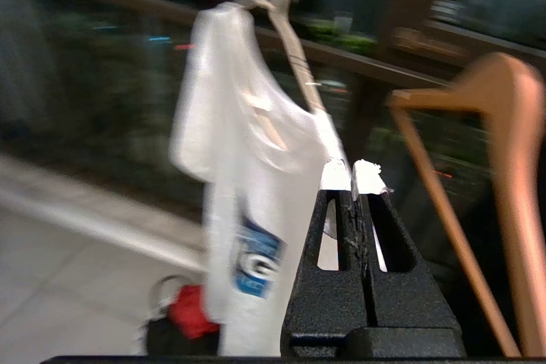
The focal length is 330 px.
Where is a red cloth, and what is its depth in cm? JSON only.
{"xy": [185, 312], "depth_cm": 96.4}
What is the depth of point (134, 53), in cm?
100.5
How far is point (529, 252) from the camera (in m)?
0.231
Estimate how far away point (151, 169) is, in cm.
130.8
